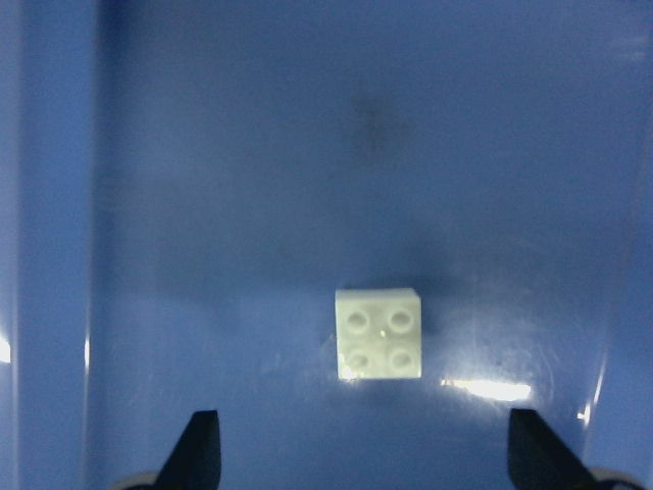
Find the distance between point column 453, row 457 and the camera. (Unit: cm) 23.6 cm
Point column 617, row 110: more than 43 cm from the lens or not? no
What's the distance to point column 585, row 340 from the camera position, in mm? 227 mm
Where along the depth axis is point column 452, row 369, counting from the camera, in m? 0.230 m
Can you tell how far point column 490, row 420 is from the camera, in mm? 233 mm
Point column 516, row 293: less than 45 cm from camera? yes
